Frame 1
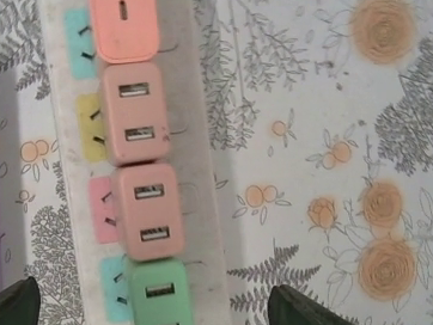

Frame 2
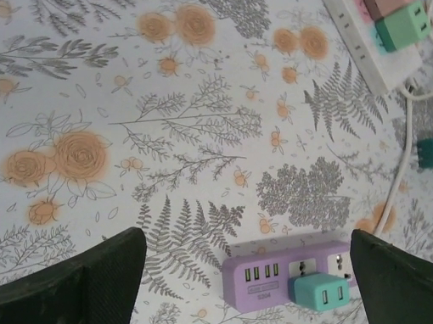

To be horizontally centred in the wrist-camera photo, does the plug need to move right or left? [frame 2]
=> Left
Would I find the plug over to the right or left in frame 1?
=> Left
